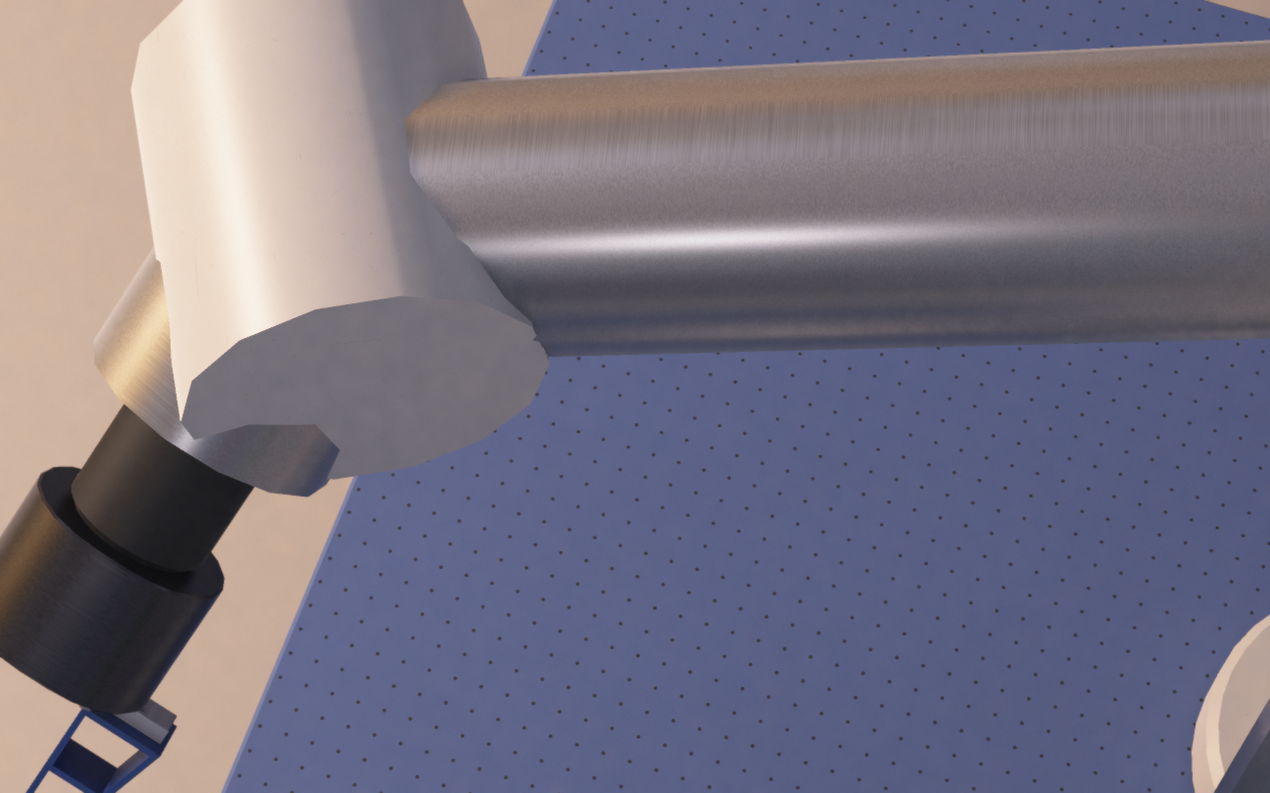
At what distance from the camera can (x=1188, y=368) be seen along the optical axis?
122.8 centimetres

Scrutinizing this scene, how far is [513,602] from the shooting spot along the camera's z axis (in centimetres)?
116.9

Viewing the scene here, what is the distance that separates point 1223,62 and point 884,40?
533mm

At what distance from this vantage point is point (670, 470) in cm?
119.8

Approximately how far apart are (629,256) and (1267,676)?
0.435 metres

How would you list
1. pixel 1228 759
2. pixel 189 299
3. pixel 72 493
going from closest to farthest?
pixel 189 299, pixel 72 493, pixel 1228 759

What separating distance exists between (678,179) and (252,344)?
0.405 ft

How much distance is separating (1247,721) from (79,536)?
48.0cm

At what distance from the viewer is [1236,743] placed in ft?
3.650

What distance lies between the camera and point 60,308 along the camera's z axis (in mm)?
2088

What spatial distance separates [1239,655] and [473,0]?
121.8cm

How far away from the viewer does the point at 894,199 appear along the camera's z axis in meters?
0.778

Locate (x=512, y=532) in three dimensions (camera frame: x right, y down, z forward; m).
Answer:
(-0.049, 0.055, 1.183)

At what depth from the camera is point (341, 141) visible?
808mm

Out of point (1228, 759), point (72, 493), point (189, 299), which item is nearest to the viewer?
point (189, 299)

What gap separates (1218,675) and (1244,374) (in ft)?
0.510

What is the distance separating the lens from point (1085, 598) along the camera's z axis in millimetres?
1177

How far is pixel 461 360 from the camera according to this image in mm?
825

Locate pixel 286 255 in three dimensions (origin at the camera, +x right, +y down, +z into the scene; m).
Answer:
(-0.094, -0.038, 0.793)

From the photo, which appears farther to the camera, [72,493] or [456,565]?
[456,565]

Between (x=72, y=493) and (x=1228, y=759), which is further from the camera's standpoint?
(x=1228, y=759)

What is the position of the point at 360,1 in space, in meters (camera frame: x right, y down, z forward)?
(-0.078, -0.112, 0.833)
